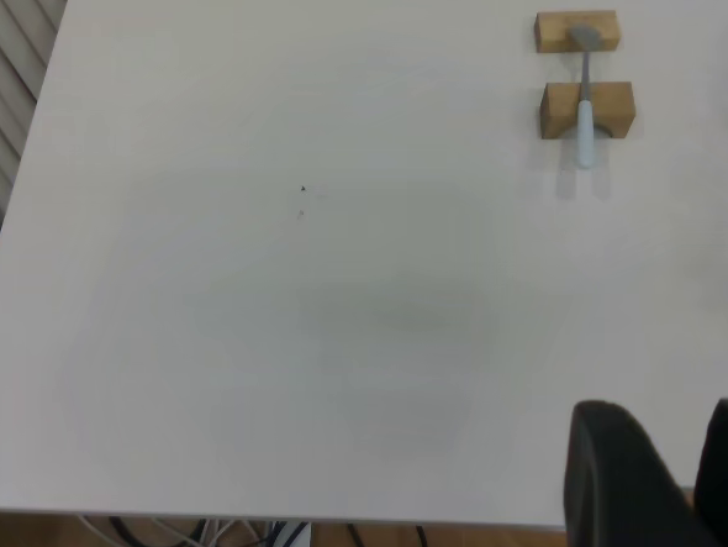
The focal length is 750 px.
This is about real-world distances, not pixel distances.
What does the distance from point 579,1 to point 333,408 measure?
1.276 ft

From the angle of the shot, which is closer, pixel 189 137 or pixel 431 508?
pixel 431 508

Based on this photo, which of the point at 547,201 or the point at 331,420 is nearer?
the point at 331,420

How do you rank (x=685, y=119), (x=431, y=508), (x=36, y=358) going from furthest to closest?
(x=685, y=119)
(x=36, y=358)
(x=431, y=508)

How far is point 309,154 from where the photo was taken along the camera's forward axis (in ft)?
1.85

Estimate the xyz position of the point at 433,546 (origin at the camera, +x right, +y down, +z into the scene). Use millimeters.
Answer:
(87, 341, 944)

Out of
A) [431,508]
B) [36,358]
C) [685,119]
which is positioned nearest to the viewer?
[431,508]

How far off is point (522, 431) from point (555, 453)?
2.3cm

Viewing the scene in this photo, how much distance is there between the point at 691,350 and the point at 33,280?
43.9 centimetres

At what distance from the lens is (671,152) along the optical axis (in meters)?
0.55

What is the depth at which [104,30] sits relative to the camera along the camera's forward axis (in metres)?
0.63

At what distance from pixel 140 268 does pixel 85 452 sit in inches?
5.05

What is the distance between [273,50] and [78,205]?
0.20m

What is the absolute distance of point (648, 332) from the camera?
0.49m

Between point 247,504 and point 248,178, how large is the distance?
0.765ft

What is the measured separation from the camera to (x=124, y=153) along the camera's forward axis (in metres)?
0.57

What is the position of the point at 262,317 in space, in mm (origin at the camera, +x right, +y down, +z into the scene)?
(-68, 30, 507)

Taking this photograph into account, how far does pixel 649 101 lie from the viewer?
57.2cm

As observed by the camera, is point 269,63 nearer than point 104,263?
No

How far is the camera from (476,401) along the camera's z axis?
47.3cm

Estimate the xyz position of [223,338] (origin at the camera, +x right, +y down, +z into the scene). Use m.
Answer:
(-0.093, 0.043, 0.501)

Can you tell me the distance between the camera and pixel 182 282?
20.53 inches

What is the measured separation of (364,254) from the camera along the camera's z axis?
0.52m
